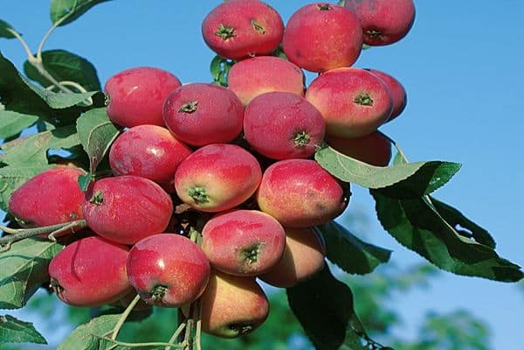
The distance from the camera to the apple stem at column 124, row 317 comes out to 56.3 cm.
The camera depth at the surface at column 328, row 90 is 56.1 cm.
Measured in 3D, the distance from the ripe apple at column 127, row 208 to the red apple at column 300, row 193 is 7.5 cm.
